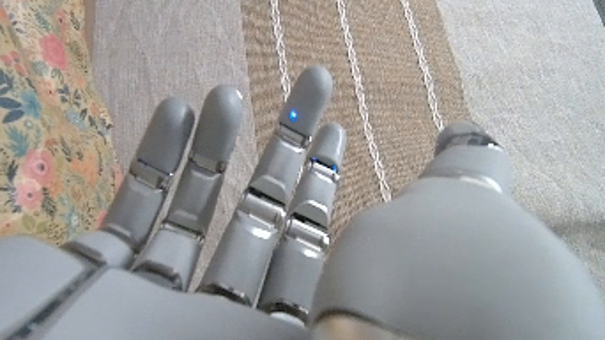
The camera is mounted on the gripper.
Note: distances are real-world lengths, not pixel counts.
The Euclidean distance from the point at x=82, y=142 to the point at x=407, y=177 measures 0.42 meters.
In camera coordinates, the point at x=82, y=142 has a depth of 0.25 meters.
The estimated depth of the point at x=137, y=29 from the camera is 0.60 meters.
The estimated depth of the point at x=365, y=162 from the camera is 0.56 meters.
The segment joining the point at x=365, y=162 and the point at x=407, y=55 has a length of 0.19 meters.
In this image, the depth of the point at x=407, y=177 is roughly 0.56 meters.
From the viewpoint of this photo, the point at x=202, y=36 is 0.61 meters away.
